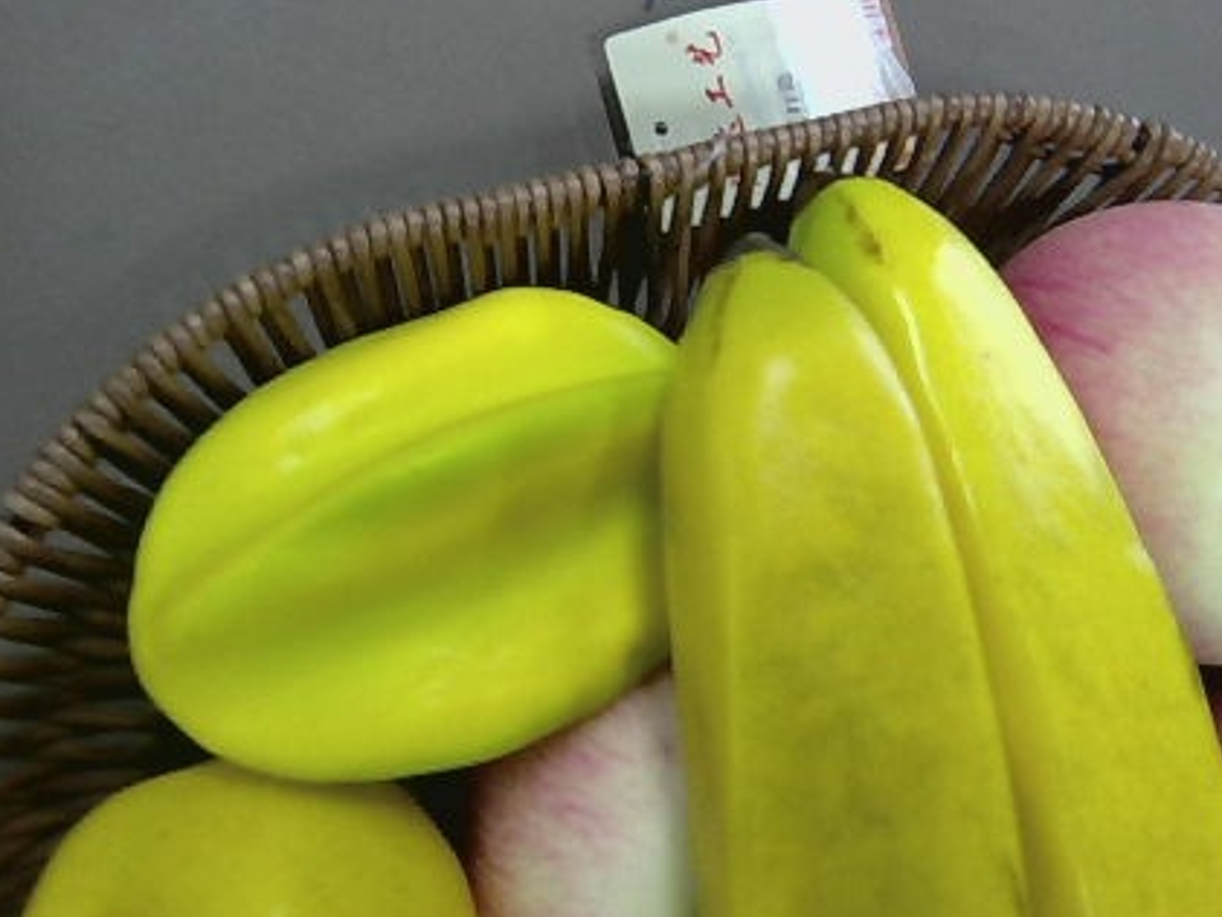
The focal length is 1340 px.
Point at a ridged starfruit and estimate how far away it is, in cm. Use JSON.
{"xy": [402, 535], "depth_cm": 19.1}
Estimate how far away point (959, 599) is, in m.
0.173
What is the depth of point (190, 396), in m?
0.219
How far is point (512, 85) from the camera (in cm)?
27.9
